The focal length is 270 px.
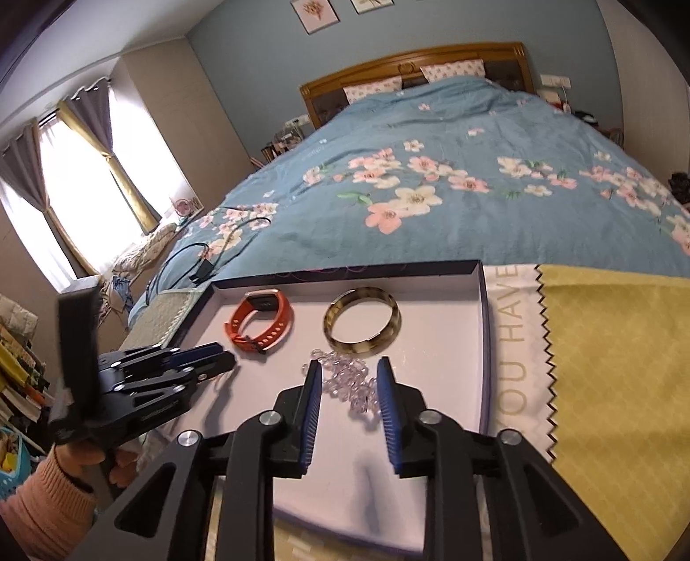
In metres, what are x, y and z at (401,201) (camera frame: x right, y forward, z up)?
(0.101, 0.464, 0.142)

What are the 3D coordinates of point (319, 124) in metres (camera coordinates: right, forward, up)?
(-0.213, 2.032, 1.338)

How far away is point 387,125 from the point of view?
3.265 ft

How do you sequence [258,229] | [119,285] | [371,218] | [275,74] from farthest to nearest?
[275,74] > [119,285] > [258,229] > [371,218]

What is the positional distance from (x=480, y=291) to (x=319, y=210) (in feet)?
1.320

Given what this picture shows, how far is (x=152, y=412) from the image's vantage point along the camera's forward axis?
125 millimetres

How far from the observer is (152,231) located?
1982 millimetres

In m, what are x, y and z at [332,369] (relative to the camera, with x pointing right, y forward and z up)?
(-0.009, 0.189, -0.064)

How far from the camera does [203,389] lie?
219 mm

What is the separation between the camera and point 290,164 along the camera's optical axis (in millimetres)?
1096

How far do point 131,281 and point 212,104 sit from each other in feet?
6.231

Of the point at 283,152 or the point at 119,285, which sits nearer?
the point at 119,285

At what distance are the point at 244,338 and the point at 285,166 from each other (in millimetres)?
1060

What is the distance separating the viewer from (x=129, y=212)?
1.858 metres

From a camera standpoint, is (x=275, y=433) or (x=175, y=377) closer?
(x=275, y=433)

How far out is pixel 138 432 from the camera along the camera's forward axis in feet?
0.375

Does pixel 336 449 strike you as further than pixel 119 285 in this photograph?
No

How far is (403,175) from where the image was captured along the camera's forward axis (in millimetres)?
549

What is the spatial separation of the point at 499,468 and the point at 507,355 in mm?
114

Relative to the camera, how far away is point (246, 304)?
26.3 cm

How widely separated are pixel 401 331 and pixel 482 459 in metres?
0.137

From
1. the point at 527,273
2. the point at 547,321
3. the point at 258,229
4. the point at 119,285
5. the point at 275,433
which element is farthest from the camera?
the point at 119,285

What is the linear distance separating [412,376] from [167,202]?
2.786 m
